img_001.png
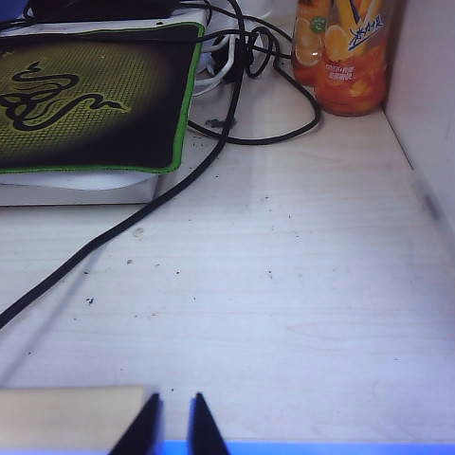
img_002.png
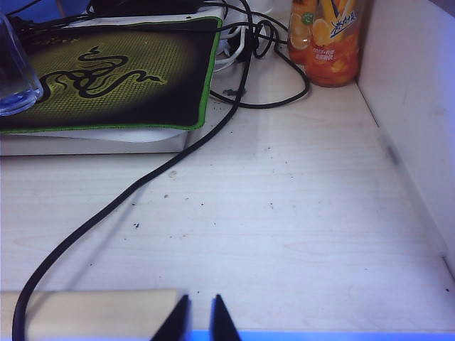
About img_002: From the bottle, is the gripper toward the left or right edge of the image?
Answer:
left
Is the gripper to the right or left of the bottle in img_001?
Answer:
left
